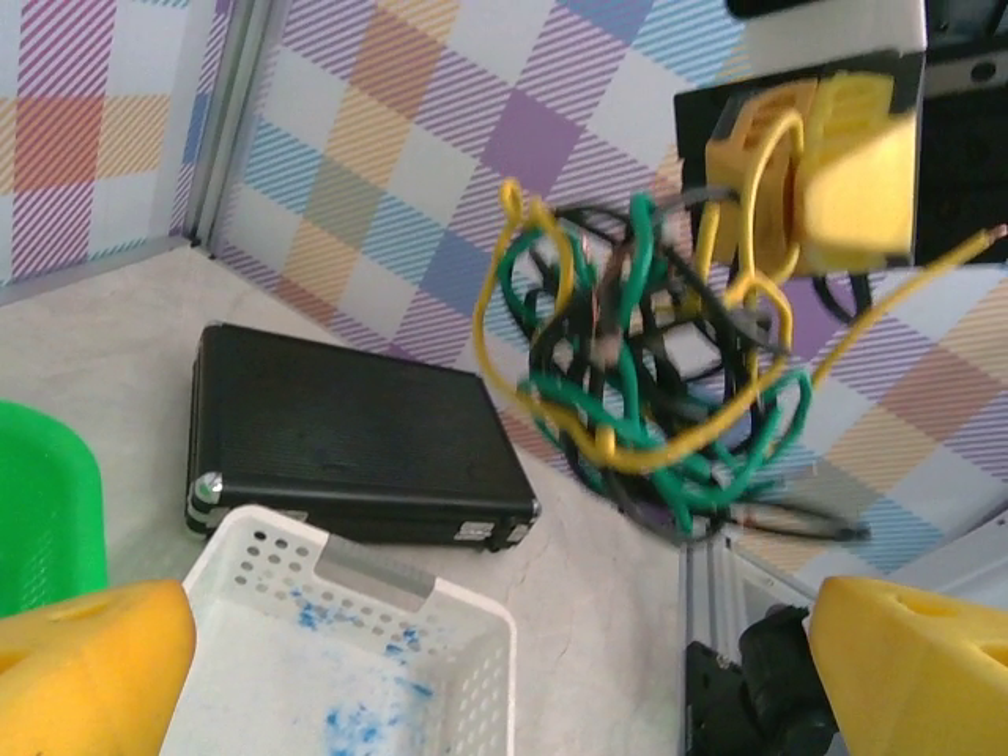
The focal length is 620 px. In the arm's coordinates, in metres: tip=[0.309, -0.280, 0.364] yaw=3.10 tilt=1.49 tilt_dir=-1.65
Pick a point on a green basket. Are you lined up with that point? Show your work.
Green basket: pixel (51, 479)
Going straight down, the gripper lands: below the image
Gap right in the image ≈ -0.168 m
Gap up in the image ≈ 0.214 m
Image right, in the arm's axes = (cos(yaw), sin(yaw)) = (cos(3.10), sin(3.10)) = (-0.999, 0.042)
Image up, in the arm's axes = (-sin(yaw), cos(yaw)) = (-0.042, -0.999)
Move = gap right · image right + gap up · image up = -0.168 · (-0.999, 0.042) + 0.214 · (-0.042, -0.999) = (0.159, -0.221) m
Goal = tip + move = (0.309, -0.280) + (0.159, -0.221) = (0.468, -0.501) m
Distance to move = √(0.159² + (-0.221)²) = 0.272 m
Lined up (within 0.02 m)? 0.272 ≥ 0.02, so no
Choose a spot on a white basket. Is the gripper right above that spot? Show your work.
White basket: pixel (337, 649)
Going straight down, the gripper lands: below the image
Gap right in the image ≈ 0.033 m
Gap up in the image ≈ 0.218 m
Image right, in the arm's axes = (cos(yaw), sin(yaw)) = (cos(3.10), sin(3.10)) = (-0.999, 0.042)
Image up, in the arm's axes = (-sin(yaw), cos(yaw)) = (-0.042, -0.999)
Move = gap right · image right + gap up · image up = 0.033 · (-0.999, 0.042) + 0.218 · (-0.042, -0.999) = (-0.042, -0.216) m
Goal = tip + move = (0.309, -0.280) + (-0.042, -0.216) = (0.267, -0.496) m
Distance to move = √((-0.042)² + (-0.216)²) = 0.220 m
Lined up (within 0.02 m)? 0.220 ≥ 0.02, so no
